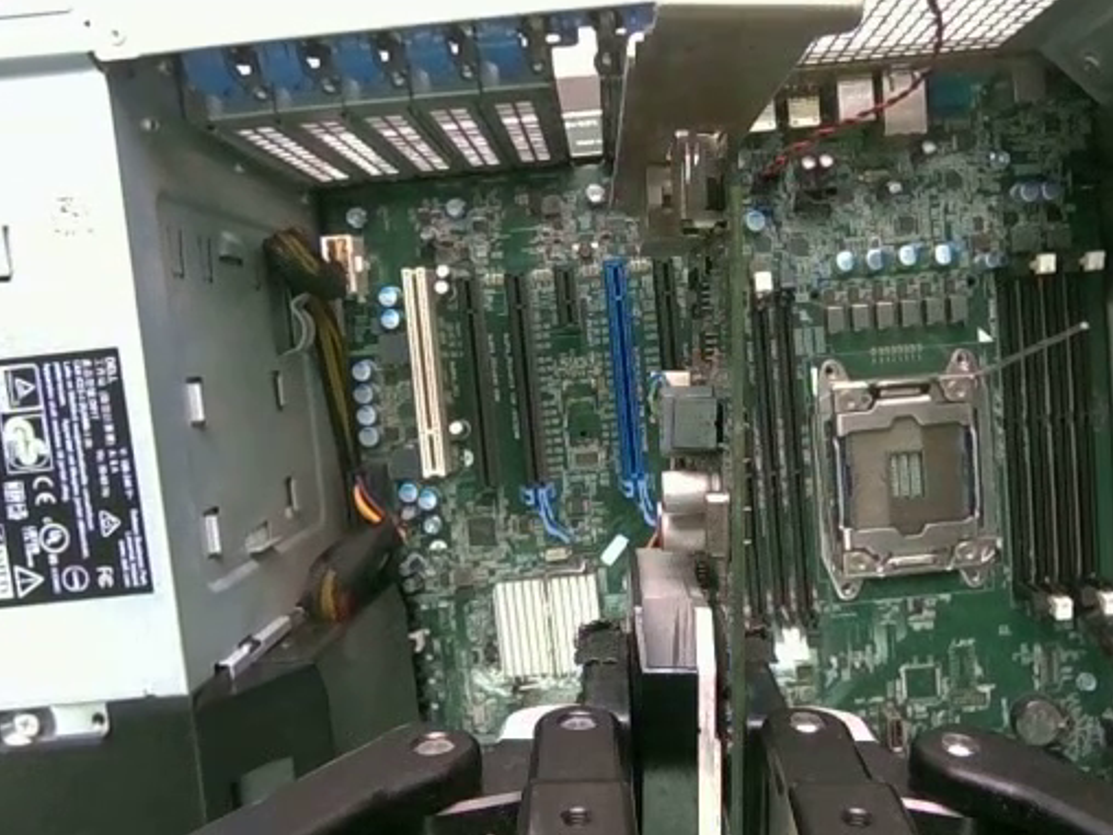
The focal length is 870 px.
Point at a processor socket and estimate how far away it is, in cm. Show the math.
Location: (901, 441)
Edges: (893, 380), (912, 574)
Apparent span = sqrt((912 - 893)**2 + (574 - 380)**2) = 195 px
Actual span ~ 8.3 cm
Distance = focal length * actual span / apparent span = 870 * 8.3 / 195 = 37.0 cm
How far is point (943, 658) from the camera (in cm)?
37.2
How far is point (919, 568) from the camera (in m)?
0.367
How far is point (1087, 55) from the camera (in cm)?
29.1
